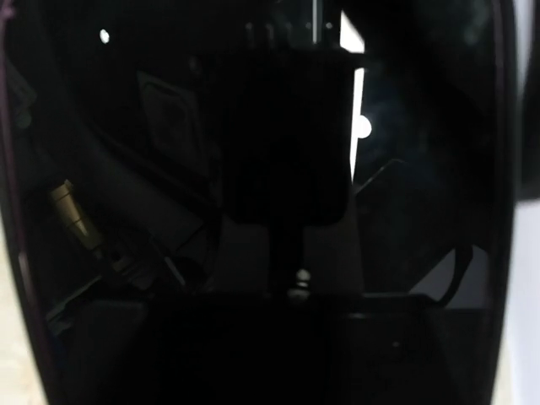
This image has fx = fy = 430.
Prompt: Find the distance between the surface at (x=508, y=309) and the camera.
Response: ~20.5 in

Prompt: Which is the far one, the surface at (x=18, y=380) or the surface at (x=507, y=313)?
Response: the surface at (x=507, y=313)

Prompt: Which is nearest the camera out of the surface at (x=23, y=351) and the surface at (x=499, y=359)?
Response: the surface at (x=23, y=351)

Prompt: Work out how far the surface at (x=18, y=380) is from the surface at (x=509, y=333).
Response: ~21.8 in

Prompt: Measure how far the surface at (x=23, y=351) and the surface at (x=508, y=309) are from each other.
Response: ~22.1 in

